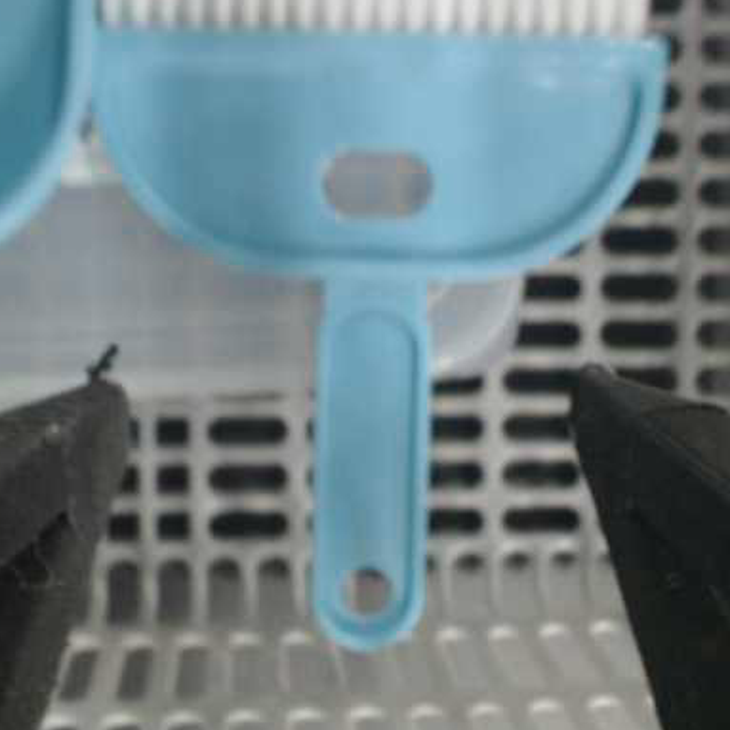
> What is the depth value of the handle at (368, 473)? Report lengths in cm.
27.7 cm
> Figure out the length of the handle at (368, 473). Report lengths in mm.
84 mm
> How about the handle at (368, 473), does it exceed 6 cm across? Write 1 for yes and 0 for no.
0
